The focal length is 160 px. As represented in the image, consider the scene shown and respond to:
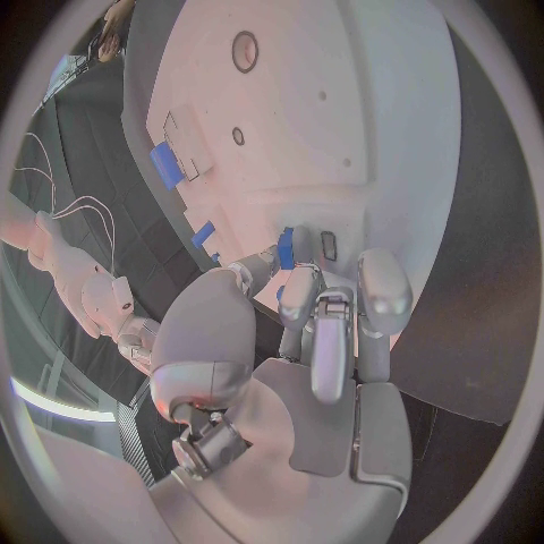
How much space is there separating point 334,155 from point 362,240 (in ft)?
0.17

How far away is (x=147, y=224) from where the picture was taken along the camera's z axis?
786mm

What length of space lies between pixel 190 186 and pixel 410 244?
0.28 metres

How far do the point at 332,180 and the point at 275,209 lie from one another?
61mm

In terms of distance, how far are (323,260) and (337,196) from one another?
50 millimetres

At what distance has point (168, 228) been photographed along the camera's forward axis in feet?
2.98

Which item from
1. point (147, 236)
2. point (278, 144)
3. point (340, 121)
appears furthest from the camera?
point (147, 236)

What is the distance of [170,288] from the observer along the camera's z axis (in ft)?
3.30

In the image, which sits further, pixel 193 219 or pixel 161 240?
pixel 161 240

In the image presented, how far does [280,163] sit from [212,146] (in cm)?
8.8

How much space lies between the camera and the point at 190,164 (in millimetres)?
142

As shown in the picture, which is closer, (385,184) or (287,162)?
(385,184)

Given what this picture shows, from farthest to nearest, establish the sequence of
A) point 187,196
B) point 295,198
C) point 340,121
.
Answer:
point 187,196
point 295,198
point 340,121

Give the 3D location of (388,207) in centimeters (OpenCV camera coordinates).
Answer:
(6.9, -3.1, 7.4)

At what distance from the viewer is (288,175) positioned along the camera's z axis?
9.9 centimetres

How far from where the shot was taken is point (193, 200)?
24.0 cm

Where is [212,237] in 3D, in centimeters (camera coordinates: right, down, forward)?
(-10.8, -5.0, 25.3)

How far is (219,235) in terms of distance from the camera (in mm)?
229

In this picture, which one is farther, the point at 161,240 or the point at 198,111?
the point at 161,240

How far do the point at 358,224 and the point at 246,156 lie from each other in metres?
0.10

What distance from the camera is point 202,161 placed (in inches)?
5.54

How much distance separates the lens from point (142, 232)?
0.76m

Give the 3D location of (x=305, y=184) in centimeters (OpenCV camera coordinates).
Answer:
(2.1, -4.8, 9.6)
